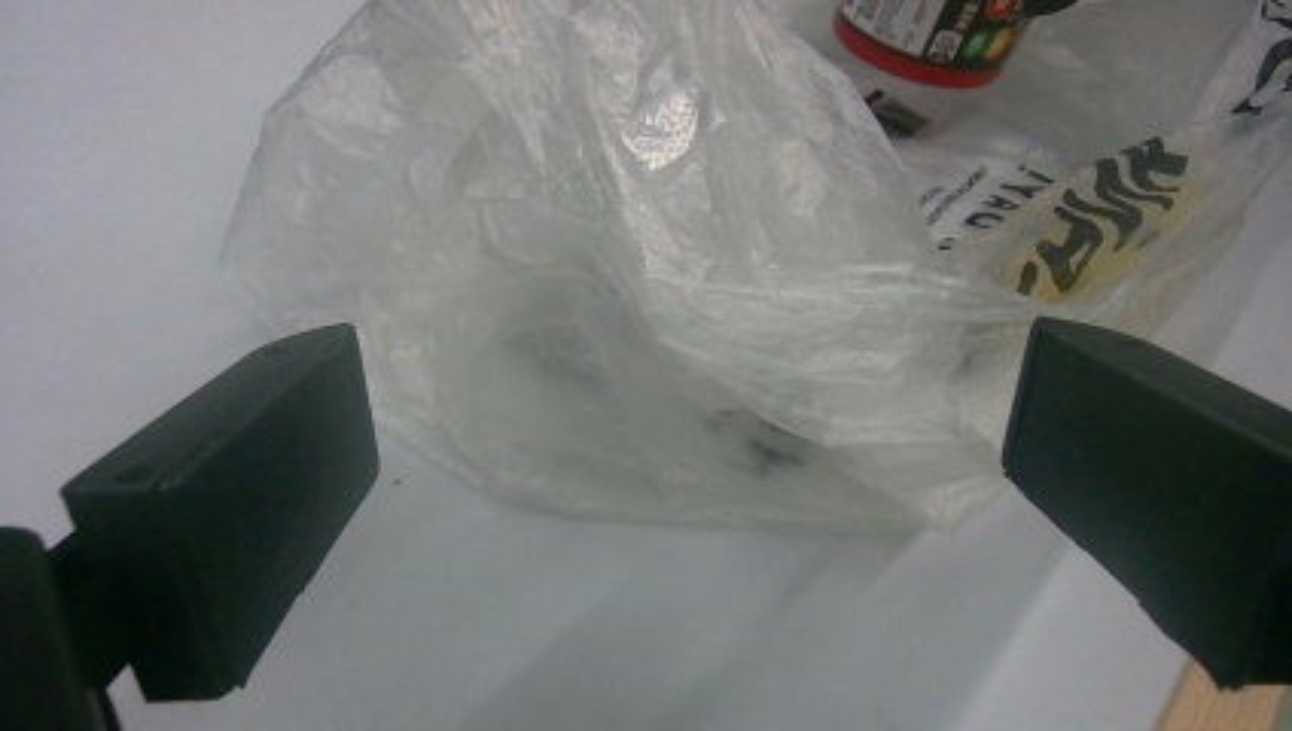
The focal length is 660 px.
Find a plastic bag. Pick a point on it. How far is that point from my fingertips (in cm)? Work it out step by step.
Where the fingertips would meet: at (706, 405), depth: about 11.2 cm
Plastic bag: at (662, 172), depth: about 9.4 cm
Ahead = object depth - fingertip depth = 9.4 - 11.2 = -1.8 cm
Right of the fingertips: about -0.8 cm
Down from the fingertips: about -3.4 cm
Straight-line distance = sqrt(ahead^2 + right^2 + down^2) = sqrt((-1.8)^2 + (-0.8)^2 + (-3.4)^2) = 3.9 cm
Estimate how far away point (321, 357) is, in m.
0.079
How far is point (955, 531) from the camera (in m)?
0.153
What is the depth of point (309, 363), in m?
0.077
